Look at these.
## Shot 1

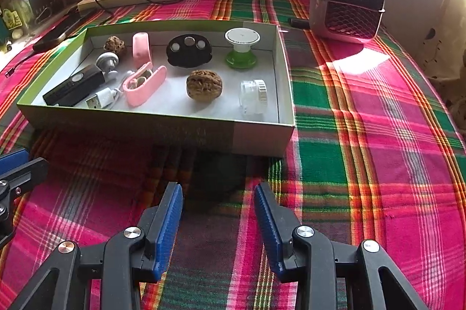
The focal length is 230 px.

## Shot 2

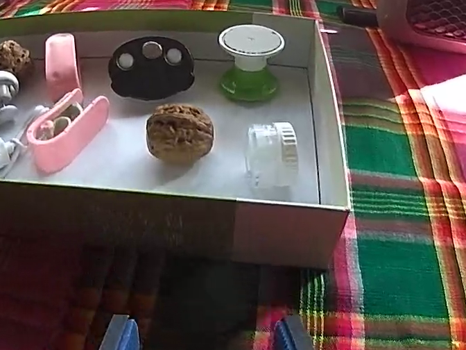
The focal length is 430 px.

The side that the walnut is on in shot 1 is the left.
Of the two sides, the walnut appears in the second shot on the left.
